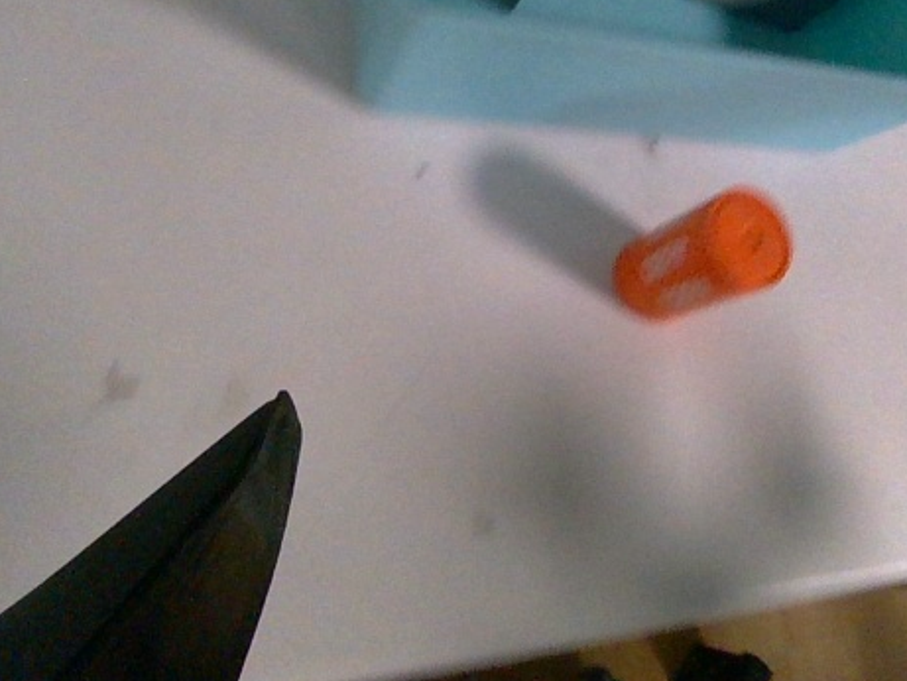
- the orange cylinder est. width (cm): 4.1
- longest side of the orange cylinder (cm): 8.7
